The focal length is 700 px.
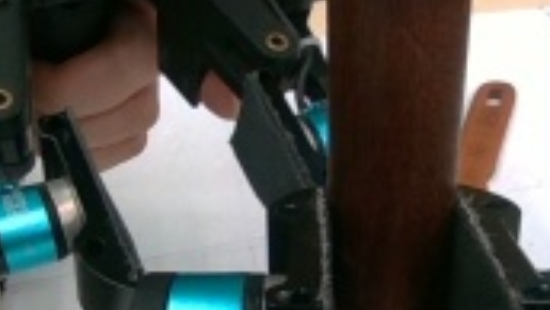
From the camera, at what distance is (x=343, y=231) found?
0.094m

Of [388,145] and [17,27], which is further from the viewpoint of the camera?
[17,27]

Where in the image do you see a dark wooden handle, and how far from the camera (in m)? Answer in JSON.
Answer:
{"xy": [404, 78], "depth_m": 0.084}

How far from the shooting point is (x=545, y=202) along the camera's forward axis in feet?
1.164

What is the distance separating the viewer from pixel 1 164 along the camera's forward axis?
13.8 cm

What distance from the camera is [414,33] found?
82 millimetres

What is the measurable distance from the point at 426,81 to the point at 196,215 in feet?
0.972

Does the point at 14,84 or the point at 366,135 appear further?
the point at 14,84

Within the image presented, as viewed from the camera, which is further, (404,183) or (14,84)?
(14,84)

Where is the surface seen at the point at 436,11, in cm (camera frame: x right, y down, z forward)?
(1.9, -1.7, 8.2)

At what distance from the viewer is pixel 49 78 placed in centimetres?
21.0

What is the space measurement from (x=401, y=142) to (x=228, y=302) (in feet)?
0.095

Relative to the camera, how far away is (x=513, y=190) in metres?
0.364

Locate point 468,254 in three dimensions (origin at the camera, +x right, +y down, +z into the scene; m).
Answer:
(0.024, 0.012, 0.085)

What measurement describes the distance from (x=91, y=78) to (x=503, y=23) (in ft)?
1.247

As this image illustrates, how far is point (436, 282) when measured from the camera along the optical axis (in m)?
0.091

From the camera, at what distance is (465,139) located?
1.285 feet
